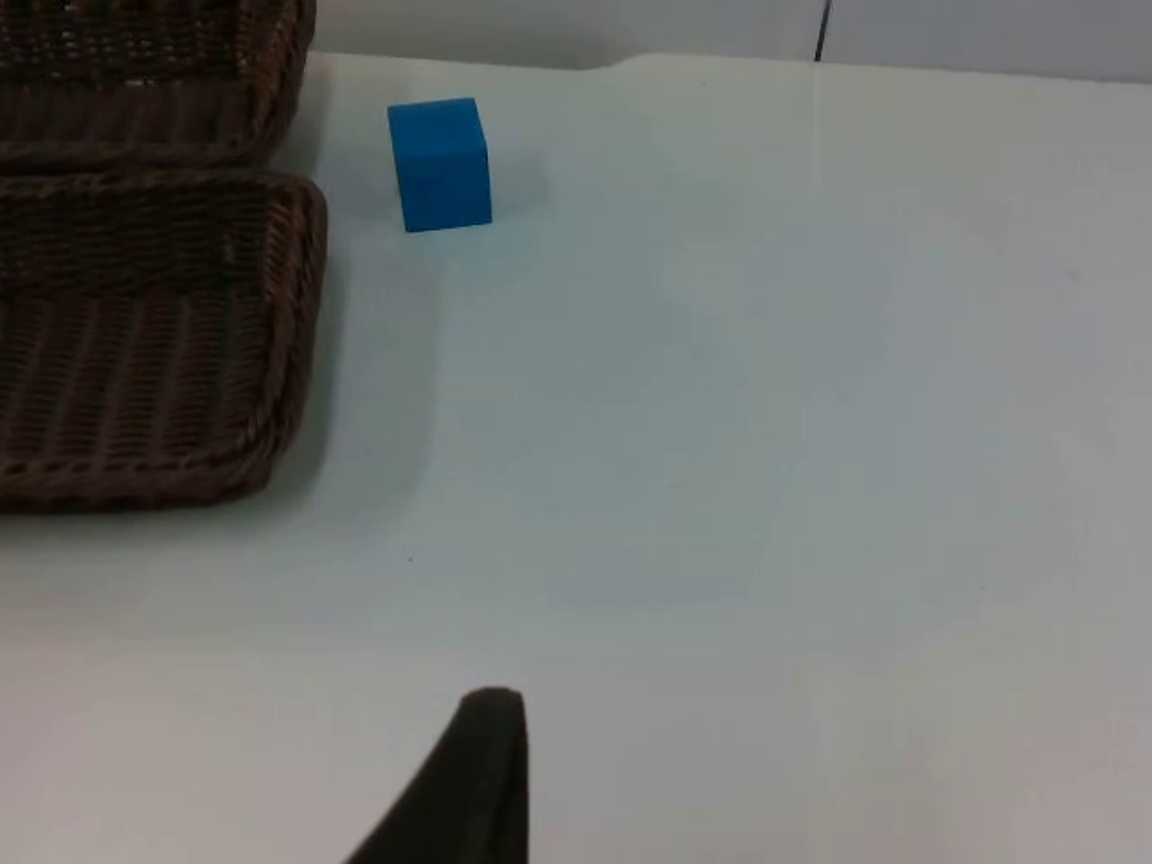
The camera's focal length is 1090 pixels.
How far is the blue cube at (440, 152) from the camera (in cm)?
58.0
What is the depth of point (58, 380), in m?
0.519
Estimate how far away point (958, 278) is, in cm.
59.0
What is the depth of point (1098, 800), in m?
0.401
